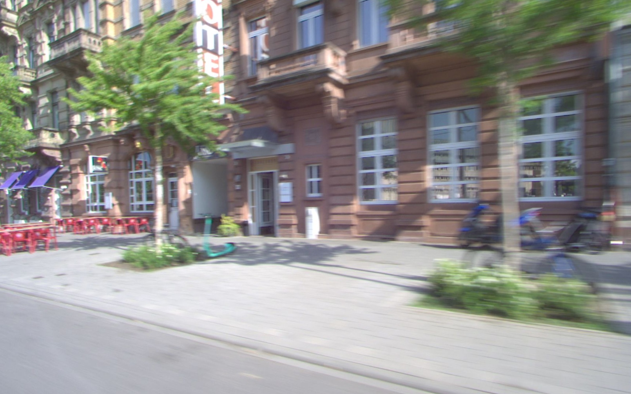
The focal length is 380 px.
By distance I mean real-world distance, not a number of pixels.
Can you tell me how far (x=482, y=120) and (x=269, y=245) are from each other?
700 cm

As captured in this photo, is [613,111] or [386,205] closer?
[613,111]

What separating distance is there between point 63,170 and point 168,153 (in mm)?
8920

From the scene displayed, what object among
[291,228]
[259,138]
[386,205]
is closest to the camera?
[386,205]

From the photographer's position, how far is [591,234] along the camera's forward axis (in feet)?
27.5

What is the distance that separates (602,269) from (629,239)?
7.93ft

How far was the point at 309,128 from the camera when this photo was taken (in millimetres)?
13419

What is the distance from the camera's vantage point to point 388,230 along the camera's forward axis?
38.9 ft

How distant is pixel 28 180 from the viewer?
77.3 feet

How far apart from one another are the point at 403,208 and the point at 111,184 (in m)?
14.9

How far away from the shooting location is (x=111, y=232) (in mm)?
18981

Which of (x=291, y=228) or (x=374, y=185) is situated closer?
(x=374, y=185)

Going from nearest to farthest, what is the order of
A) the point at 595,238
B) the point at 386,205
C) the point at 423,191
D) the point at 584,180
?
1. the point at 595,238
2. the point at 584,180
3. the point at 423,191
4. the point at 386,205

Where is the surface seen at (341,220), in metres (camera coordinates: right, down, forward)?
(0.83, 0.74, 12.55)

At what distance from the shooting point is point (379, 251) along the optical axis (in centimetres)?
995

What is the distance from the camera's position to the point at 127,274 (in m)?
8.40

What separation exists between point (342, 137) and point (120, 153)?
12591 mm

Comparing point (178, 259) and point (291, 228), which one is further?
point (291, 228)

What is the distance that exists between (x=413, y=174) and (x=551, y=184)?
3490 millimetres

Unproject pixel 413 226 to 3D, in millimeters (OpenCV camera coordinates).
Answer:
(2879, 830, 11253)

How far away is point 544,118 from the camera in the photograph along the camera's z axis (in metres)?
9.89

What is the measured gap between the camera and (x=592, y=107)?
29.8 ft

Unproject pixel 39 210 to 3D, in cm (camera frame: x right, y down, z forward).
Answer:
(-1769, 81, 2471)
